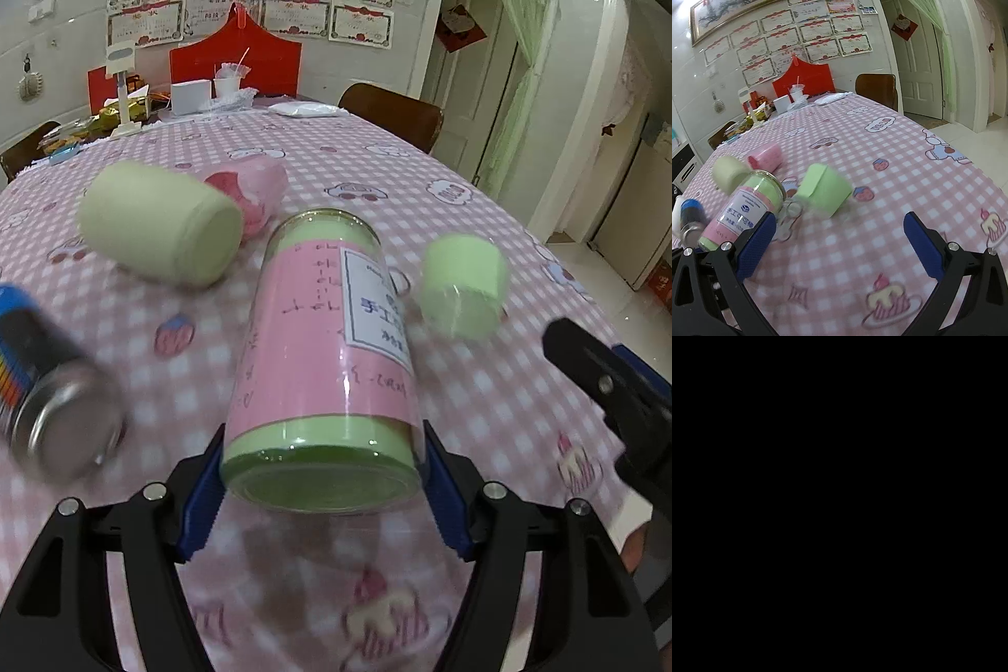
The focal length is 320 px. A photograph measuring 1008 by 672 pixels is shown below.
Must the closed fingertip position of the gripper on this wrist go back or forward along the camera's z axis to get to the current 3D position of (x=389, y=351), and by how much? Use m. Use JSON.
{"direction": "back", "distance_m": 0.030}

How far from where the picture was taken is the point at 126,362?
15.5 cm

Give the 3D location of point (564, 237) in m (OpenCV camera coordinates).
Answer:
(2.142, -0.930, 2.311)

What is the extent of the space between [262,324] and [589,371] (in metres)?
0.11

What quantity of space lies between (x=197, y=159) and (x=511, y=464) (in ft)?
1.54

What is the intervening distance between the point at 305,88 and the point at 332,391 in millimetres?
1338

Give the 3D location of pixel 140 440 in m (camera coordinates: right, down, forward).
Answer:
(-0.096, 0.051, 0.129)

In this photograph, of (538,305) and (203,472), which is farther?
(538,305)

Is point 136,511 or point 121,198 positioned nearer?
point 136,511

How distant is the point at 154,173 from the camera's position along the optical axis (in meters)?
0.16

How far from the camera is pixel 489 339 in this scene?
0.687ft

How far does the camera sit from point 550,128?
1.30 meters

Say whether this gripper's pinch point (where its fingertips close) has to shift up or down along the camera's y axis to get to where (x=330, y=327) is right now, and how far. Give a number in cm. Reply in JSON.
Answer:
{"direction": "up", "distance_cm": 4.1}

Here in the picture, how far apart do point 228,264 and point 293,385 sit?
0.533ft

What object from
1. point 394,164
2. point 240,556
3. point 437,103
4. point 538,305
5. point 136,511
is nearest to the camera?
point 136,511

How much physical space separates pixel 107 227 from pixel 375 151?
1.378 ft

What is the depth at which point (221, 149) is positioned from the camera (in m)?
0.39

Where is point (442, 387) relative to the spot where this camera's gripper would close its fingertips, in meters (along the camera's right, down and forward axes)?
(0.068, -0.009, 0.048)

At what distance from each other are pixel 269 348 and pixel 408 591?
0.12 metres

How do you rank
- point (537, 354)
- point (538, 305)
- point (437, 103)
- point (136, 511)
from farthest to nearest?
point (437, 103)
point (538, 305)
point (537, 354)
point (136, 511)

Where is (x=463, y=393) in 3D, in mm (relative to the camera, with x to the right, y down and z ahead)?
(76, 33, 177)

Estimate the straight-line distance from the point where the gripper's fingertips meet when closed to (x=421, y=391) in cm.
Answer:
7.0

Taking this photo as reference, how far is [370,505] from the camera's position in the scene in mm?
99

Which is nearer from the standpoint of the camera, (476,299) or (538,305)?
(476,299)

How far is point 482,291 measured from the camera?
16.0cm

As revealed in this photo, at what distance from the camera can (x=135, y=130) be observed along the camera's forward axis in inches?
18.42

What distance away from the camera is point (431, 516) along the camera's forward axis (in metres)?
0.13
